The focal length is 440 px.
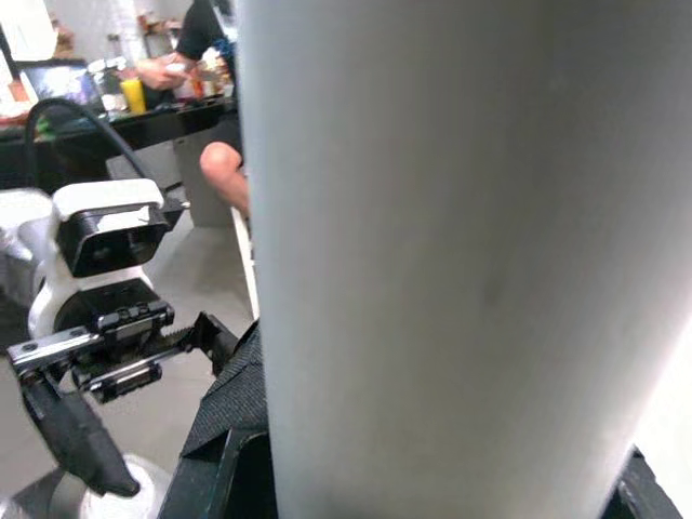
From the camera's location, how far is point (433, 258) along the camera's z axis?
44 mm

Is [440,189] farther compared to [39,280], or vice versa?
[39,280]

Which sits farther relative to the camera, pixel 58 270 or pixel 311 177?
pixel 58 270

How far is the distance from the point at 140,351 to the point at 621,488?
9.70 inches

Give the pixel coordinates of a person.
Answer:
(215, 162)

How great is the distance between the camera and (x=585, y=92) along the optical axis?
0.122ft

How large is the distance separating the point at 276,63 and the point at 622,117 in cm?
3.2

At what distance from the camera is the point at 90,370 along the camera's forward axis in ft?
0.75

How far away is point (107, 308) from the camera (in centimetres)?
23.1

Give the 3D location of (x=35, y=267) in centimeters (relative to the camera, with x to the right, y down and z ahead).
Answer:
(-17.9, 0.7, 24.8)

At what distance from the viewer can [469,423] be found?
51 mm

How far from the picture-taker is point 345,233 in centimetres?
4.5

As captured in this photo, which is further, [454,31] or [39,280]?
[39,280]

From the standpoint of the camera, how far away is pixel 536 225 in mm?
41

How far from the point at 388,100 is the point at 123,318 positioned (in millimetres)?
232

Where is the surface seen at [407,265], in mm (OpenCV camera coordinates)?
(6, 1, 45)

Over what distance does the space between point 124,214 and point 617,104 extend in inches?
8.79

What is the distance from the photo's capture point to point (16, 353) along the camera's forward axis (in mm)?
202
